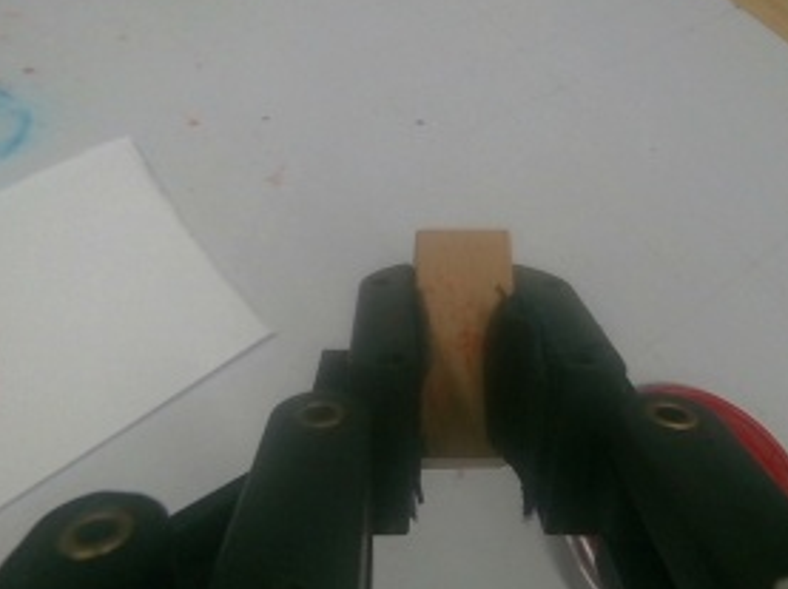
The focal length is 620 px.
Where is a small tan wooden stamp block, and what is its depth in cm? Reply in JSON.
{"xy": [462, 334], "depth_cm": 10.1}
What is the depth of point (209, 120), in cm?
25.3
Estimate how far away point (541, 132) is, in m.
0.280
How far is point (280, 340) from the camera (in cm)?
20.9
